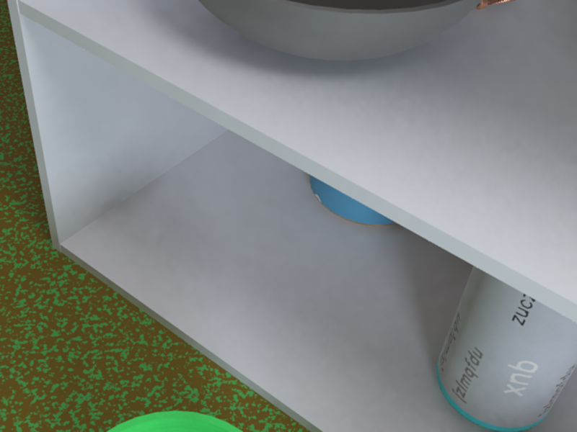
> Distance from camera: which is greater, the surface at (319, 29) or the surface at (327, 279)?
My answer is the surface at (327, 279).
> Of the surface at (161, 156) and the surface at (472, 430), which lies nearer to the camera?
The surface at (472, 430) is the nearer one.
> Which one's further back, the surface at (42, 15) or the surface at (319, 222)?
The surface at (319, 222) sits farther back.
